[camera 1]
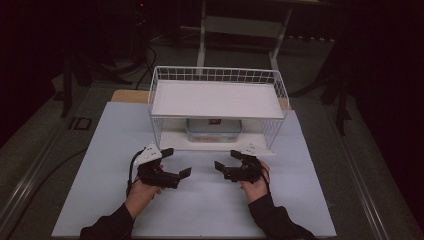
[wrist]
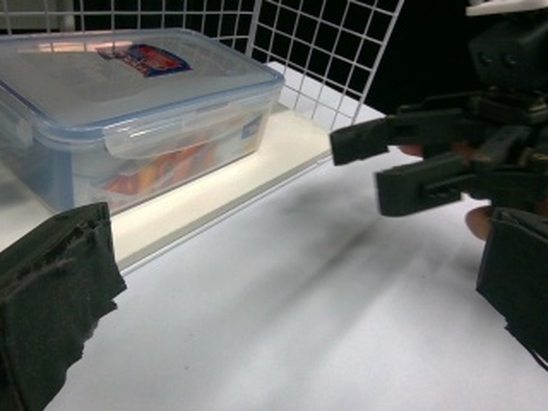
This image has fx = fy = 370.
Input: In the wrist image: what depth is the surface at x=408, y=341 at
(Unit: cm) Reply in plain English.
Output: Close to 22.9 centimeters.
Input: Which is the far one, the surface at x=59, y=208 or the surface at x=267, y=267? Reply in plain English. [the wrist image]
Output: I think the surface at x=267, y=267.
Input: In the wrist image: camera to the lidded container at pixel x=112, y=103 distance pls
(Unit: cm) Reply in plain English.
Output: I'd say 20.2 centimeters.
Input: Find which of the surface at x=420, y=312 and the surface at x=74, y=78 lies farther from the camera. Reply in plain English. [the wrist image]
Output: The surface at x=420, y=312 sits farther back.
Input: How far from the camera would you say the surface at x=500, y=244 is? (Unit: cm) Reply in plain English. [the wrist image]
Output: Approximately 8.4 centimeters.
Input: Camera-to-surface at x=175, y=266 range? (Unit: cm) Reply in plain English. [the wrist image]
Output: It's about 22.9 centimeters away.
